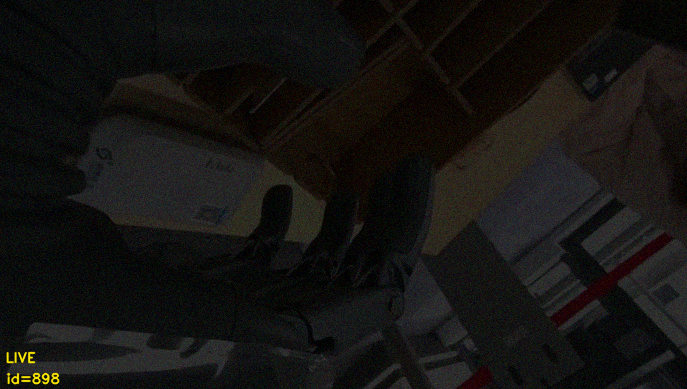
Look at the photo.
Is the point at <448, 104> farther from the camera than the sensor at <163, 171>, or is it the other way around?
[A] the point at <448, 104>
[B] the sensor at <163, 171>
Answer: [B]
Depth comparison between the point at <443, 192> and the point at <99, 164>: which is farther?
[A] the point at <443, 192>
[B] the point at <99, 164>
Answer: [A]
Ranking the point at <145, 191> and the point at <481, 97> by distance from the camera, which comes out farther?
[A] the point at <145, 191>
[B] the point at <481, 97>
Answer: [A]
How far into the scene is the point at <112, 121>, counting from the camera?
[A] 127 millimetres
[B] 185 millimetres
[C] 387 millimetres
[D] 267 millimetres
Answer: [D]
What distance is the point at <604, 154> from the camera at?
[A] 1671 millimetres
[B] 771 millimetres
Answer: [B]
